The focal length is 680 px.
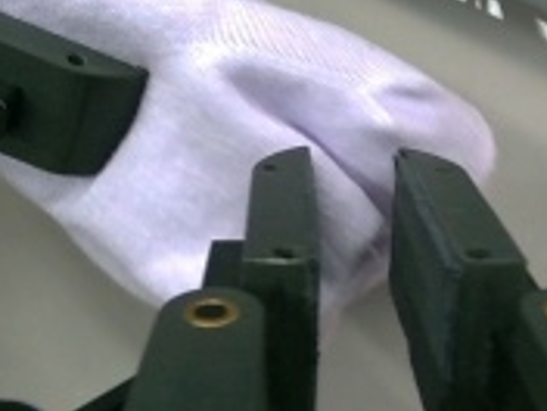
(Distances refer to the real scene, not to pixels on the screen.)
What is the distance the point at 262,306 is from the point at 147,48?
50mm

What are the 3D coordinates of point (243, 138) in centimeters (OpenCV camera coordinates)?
(-0.4, -1.0, 9.9)

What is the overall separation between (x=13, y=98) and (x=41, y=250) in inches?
3.92

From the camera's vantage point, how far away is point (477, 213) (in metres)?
0.081

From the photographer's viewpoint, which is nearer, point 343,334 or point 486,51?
point 343,334

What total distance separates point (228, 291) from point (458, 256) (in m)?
0.025

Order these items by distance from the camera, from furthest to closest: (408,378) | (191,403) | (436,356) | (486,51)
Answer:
1. (486,51)
2. (408,378)
3. (436,356)
4. (191,403)

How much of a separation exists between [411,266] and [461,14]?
13.2cm

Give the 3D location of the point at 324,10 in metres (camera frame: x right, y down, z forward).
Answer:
(0.017, -0.062, 0.211)

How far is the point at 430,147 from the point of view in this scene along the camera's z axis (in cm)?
10.2

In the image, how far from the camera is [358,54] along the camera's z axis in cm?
10.0

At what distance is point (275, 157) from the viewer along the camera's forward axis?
9.7 centimetres

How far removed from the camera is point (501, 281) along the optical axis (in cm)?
7.2

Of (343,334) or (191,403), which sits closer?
(191,403)

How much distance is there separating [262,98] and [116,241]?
0.037 m

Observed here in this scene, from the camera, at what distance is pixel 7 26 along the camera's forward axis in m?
0.096

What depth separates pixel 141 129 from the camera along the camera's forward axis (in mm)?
103

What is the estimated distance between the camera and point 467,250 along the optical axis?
0.073 m

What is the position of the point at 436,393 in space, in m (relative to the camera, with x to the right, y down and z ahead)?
(0.019, 0.022, 0.078)

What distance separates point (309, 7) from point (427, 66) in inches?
1.90

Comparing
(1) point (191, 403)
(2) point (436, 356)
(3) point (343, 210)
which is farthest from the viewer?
(3) point (343, 210)

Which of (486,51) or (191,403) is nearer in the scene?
(191,403)

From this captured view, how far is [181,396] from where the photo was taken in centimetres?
5.7
